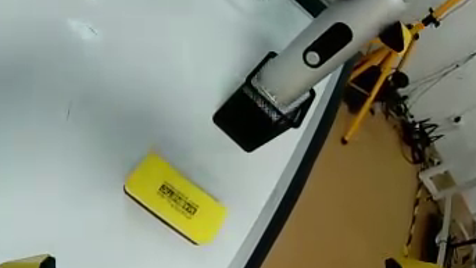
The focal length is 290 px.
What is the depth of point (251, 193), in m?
0.371
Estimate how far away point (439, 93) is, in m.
2.011
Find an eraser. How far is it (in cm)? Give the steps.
Pixel: (174, 200)
Opposite edges: (133, 168), (218, 232)
Apparent span = sqrt((218 - 133)^2 + (232 - 168)^2) = 106 px
Real span: about 11.2 cm
Distance = focal length * real span / apparent span = 290 * 11.2 / 106 = 30.6 cm
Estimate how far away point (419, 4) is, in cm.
163.5
